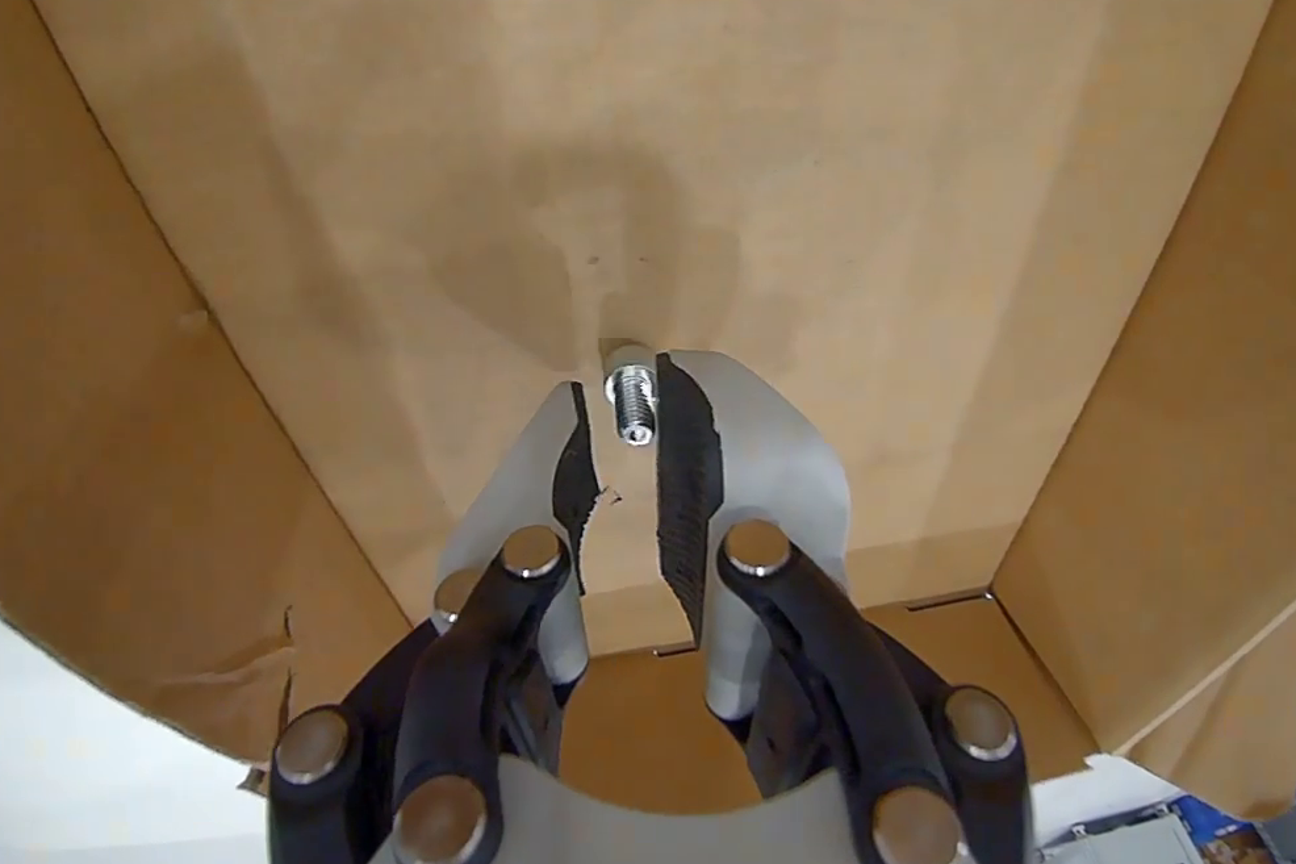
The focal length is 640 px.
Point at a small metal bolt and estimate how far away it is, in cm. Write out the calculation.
Position in the image: (628, 371)
Edge pixels: (630, 345), (630, 443)
Span in pixels = 443 − 345 = 98 px
Physical span ≈ 2.1 cm
Depth = focal length × physical span ÷ span in pixels = 640 × 2.1 ÷ 98 = 13.7 cm
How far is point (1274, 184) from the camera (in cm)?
11.4
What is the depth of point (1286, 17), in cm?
10.4
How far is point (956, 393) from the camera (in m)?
0.162
